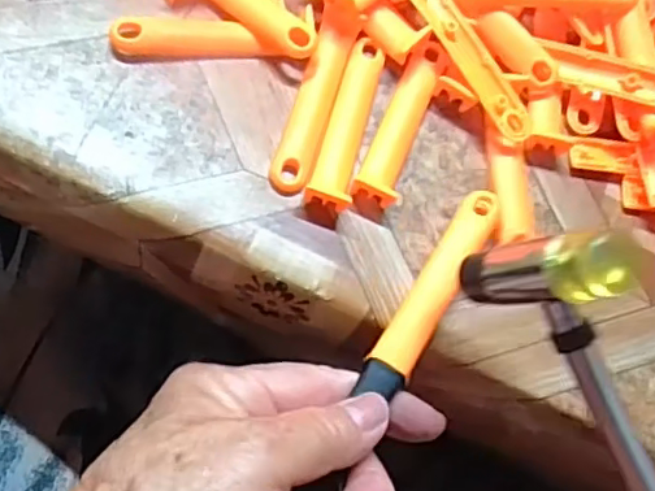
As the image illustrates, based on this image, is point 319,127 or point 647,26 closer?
point 319,127

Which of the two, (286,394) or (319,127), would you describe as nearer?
(286,394)

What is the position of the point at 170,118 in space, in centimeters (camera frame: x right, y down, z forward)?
(-5.8, -4.7, 27.4)

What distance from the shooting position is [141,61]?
279mm

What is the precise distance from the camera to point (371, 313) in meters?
0.269

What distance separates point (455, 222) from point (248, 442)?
4.73 inches

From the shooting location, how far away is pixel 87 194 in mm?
260

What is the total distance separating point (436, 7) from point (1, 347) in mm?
265

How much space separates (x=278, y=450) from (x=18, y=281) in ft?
0.759

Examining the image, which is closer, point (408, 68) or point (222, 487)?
point (222, 487)

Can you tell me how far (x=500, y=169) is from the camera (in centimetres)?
29.9

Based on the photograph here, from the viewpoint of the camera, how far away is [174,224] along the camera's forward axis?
0.262 m

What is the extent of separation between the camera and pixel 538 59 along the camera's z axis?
12.10 inches

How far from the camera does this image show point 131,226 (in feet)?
0.865

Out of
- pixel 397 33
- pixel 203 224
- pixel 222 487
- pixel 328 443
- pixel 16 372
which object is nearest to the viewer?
pixel 222 487

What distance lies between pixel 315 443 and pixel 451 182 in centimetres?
12.4

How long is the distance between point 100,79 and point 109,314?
181mm

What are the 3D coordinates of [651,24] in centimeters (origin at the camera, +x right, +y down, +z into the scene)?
(13.2, -9.1, 32.2)

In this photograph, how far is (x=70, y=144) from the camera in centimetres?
26.1

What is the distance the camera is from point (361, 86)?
29.6 centimetres

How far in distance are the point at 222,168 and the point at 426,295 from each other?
0.286ft

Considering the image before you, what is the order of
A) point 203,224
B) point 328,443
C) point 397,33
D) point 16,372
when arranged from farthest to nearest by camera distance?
point 16,372 → point 397,33 → point 203,224 → point 328,443

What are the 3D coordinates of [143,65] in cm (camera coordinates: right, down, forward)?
(-6.9, -6.8, 27.8)
